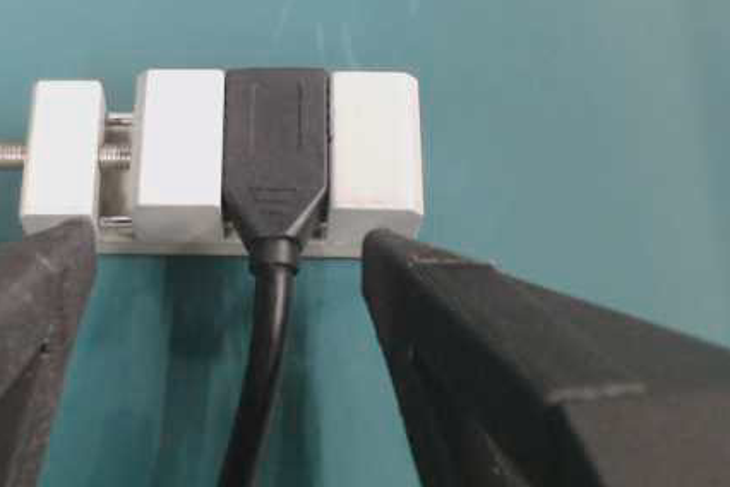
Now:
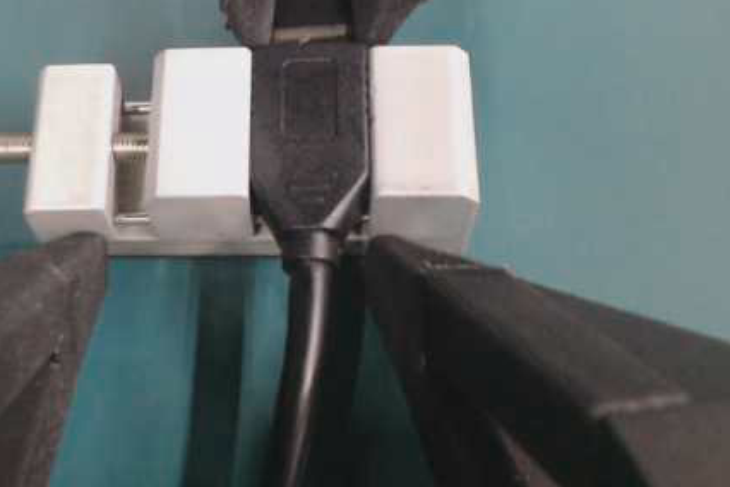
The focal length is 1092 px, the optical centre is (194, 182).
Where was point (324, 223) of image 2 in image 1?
[287, 231]
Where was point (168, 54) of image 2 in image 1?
[150, 73]
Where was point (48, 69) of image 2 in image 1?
[41, 84]
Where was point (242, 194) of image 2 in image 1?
[214, 204]
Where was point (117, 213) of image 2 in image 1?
[102, 217]
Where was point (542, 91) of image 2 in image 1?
[485, 112]
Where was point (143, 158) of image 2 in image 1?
[125, 168]
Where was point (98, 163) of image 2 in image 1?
[85, 172]
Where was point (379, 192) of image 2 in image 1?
[336, 204]
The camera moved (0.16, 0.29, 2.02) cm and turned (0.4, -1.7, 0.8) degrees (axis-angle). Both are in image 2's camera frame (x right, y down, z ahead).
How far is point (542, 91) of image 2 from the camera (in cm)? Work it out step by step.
Match in image 1: (485, 112)
Lens distortion: small
Corrected for the turn = (485, 112) rotated by (-0.4, 1.7, -0.8) degrees = (519, 115)
Disparity in y = 115 − 91 = 24 px
Pixels from centre = 115 − 182 = -67 px
Depth = (focal length × move down − pixels from centre × move ahead) ÷ disparity = (1092 × 0.29 − (-67) × 2.02) ÷ 24 = (316.68 − (-135.34)) ÷ 24 = 452.02 ÷ 24 = 18.8 cm
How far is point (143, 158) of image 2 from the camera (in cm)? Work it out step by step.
Match in image 1: (125, 168)
Lens distortion: small
Corrected for the turn = (125, 168) rotated by (-0.4, 1.7, -0.8) degrees = (157, 176)
Disparity in y = 176 − 158 = 18 px
Pixels from centre = 176 − 182 = -6 px
Depth = (focal length × move down − pixels from centre × move ahead) ÷ disparity = (1092 × 0.29 − (-6) × 2.02) ÷ 18 = (316.68 − (-12.12)) ÷ 18 = 328.8 ÷ 18 = 18.3 cm
